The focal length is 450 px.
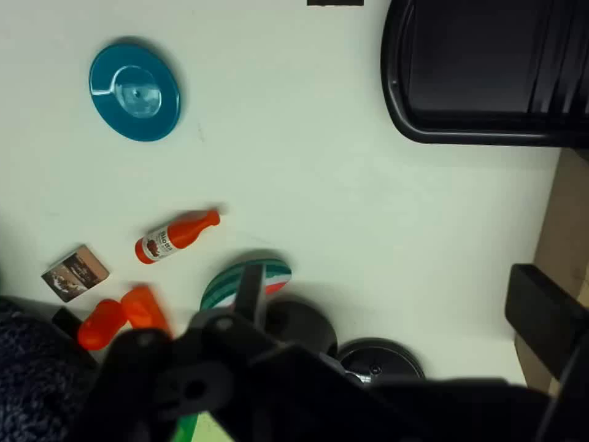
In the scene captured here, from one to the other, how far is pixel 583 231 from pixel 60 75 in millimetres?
517

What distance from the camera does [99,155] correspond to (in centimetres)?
51.3

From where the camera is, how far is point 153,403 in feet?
0.30

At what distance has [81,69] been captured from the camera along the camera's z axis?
1.546ft

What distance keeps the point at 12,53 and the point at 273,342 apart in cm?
51.4

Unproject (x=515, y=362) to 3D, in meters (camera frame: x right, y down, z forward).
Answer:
(0.263, 0.168, 0.533)

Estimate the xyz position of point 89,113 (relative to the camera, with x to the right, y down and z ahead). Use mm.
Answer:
(-223, -117, 491)

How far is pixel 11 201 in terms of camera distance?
56.5 centimetres

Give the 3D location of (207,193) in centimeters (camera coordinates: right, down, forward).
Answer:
(-9.9, -3.1, 51.0)

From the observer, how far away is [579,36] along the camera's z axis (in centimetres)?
36.9

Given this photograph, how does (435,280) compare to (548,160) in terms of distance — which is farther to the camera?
(435,280)

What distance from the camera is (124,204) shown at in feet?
1.76

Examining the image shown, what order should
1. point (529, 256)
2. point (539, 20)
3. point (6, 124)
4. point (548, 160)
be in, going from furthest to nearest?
point (6, 124) > point (529, 256) > point (548, 160) > point (539, 20)

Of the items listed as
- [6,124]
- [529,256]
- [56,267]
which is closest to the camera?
[529,256]

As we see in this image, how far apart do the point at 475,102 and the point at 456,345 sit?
0.954ft

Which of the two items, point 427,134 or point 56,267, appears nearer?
point 427,134

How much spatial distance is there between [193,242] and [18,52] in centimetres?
27.1

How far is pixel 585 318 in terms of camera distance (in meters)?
0.12

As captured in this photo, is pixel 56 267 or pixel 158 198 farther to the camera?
pixel 56 267

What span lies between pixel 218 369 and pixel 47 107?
489 millimetres

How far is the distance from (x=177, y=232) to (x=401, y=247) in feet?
0.82

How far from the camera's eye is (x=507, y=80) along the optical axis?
15.50 inches

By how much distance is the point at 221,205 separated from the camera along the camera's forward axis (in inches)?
20.20
